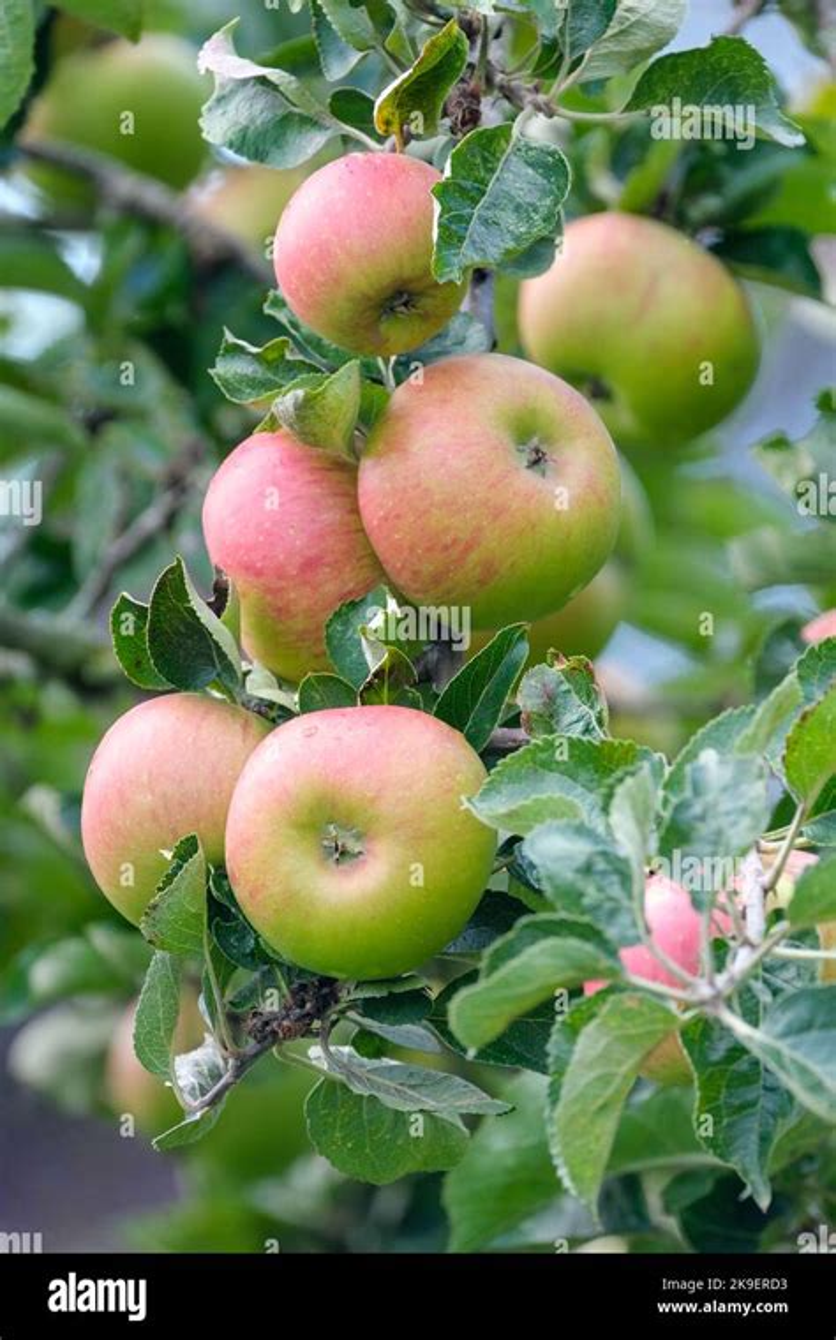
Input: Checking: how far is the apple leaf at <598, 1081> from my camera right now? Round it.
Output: 77 cm
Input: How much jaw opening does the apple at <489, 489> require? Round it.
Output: 8 cm
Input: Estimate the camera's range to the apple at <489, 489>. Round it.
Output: 90 cm
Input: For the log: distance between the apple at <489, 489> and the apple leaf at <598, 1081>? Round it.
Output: 21 cm
